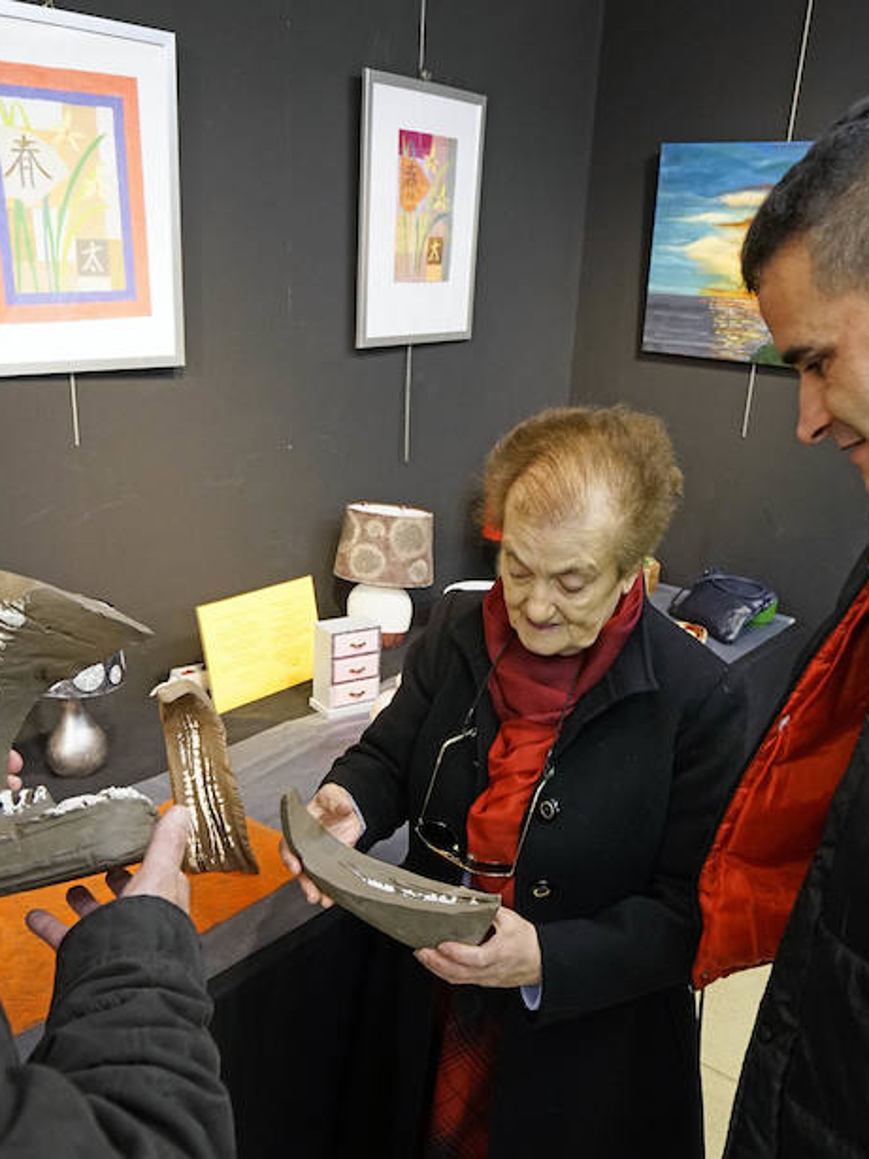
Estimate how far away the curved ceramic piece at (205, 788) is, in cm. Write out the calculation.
Endpoints: (176, 678), (225, 873)
Physical span: about 30.5 cm
Span in pixels = sqrt((225 - 176)^2 + (873 - 678)^2) = 201 px
Focal length: about 920 px
Distance = focal length * physical span / span in pixels = 920 * 30.5 / 201 = 139.6 cm
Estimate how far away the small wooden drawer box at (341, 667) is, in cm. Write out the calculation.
Endpoints: (345, 617), (345, 714)
Physical span: about 23.3 cm
Span in pixels = 714 - 617 = 97 px
Distance = focal length * physical span / span in pixels = 920 * 23.3 / 97 = 221.0 cm
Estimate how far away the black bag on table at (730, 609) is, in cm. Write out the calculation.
Endpoints: (693, 582), (767, 623)
Physical span: about 27.9 cm
Span in pixels = sqrt((767 - 693)^2 + (623 - 582)^2) = 85 px
Distance = focal length * physical span / span in pixels = 920 * 27.9 / 85 = 302.0 cm
